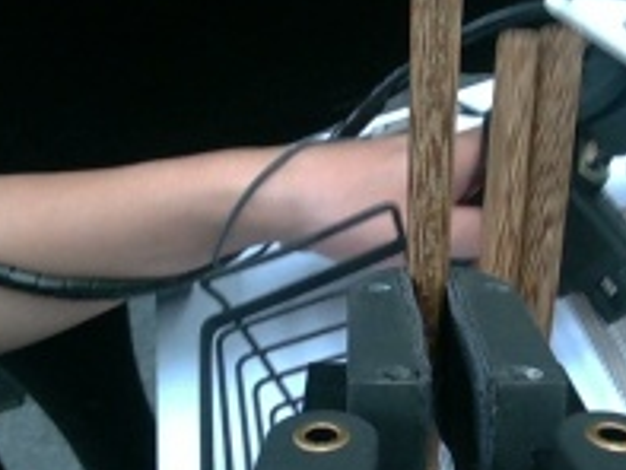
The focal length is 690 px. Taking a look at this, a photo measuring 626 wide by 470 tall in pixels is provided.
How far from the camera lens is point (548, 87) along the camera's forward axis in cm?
11.8

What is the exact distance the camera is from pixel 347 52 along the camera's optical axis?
4.122ft

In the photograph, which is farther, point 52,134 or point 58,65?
point 52,134

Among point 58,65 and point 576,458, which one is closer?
point 576,458

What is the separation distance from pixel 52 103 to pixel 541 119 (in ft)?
3.924

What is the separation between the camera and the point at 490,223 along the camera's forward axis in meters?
0.125

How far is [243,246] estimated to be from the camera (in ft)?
1.084

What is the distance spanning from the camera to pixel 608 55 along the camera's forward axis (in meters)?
0.249

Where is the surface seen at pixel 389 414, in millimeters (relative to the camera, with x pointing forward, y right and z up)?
(74, 8, -20)

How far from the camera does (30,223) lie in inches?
13.04

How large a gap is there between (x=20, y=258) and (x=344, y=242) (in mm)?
151

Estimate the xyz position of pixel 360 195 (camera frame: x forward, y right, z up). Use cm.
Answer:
(30.7, 2.2, 1.7)

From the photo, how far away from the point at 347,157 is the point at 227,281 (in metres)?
0.141

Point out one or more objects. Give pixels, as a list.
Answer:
- thin brown stick (430,109)

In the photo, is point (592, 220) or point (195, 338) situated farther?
point (195, 338)

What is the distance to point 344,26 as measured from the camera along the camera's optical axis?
48.11 inches

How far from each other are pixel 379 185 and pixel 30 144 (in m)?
1.070

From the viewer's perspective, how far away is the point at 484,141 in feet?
1.022
